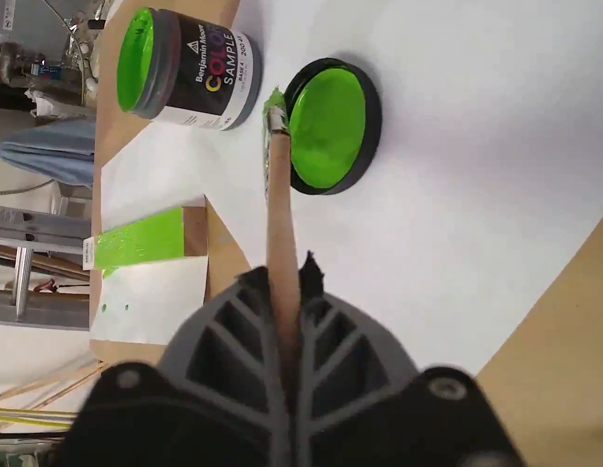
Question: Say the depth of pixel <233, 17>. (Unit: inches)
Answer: approx. 12.7in

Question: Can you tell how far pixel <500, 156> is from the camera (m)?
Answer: approx. 0.169m

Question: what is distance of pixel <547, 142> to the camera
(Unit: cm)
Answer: approx. 15.5cm

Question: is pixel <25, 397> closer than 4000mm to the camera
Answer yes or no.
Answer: yes

